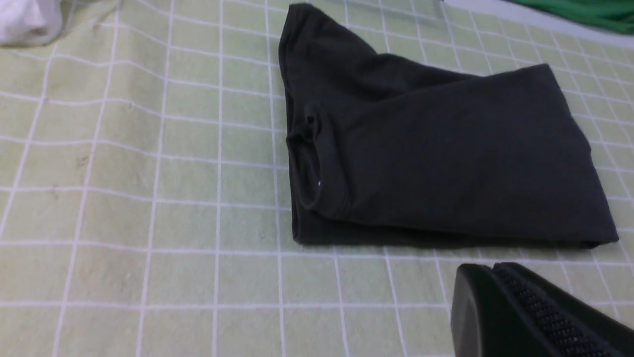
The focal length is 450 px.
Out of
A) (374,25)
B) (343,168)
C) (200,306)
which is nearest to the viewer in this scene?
(200,306)

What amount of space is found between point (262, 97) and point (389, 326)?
0.232m

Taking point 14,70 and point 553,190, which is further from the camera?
point 553,190

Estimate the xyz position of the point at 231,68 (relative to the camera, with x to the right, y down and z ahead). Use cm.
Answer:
(-8.3, -11.0, 42.6)

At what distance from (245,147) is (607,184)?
43.3 centimetres

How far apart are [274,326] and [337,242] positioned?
8.4 centimetres

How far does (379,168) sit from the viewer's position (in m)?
0.358

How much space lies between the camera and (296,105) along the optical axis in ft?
1.308

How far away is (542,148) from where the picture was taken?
436mm

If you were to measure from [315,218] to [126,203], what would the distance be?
0.461ft

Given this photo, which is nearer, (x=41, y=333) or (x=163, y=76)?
(x=41, y=333)

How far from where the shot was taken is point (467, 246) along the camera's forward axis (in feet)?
1.357

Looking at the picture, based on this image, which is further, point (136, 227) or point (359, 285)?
point (359, 285)

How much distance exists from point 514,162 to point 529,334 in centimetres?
35.8

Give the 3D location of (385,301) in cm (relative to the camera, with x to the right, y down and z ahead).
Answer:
(5.3, 9.4, 36.0)

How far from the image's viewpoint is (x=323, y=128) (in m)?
0.352

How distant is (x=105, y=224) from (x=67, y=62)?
0.147 meters

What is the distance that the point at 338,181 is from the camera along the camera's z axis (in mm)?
330

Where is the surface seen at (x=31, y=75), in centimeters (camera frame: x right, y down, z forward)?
(-22.5, -8.6, 35.3)

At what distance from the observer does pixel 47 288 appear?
0.285 metres

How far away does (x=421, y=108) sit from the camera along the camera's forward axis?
1.322ft

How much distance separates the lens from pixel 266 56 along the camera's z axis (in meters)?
0.449

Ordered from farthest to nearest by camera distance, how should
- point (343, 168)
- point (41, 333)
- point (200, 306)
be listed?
point (343, 168) > point (200, 306) > point (41, 333)
